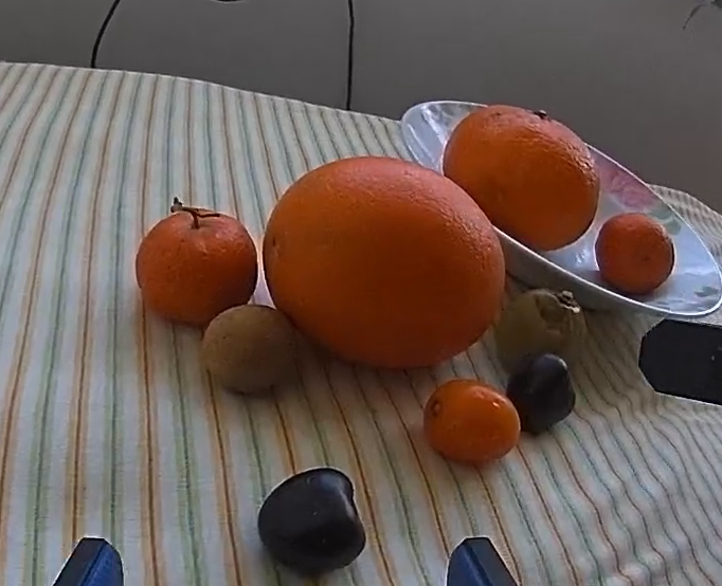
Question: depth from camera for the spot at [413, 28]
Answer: 54.8 cm

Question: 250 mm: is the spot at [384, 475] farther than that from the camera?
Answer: no

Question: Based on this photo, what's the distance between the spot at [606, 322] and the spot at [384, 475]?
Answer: 16.1 cm

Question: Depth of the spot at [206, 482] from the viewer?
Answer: 15.2 cm

